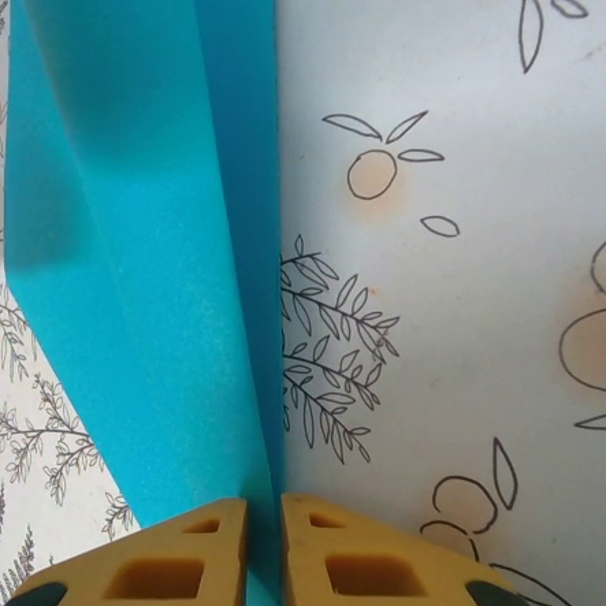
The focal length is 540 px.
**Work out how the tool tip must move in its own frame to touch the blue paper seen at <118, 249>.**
3.2 cm left, 3.5 cm up and 4.6 cm forward

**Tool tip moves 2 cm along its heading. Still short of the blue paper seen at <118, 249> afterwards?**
yes

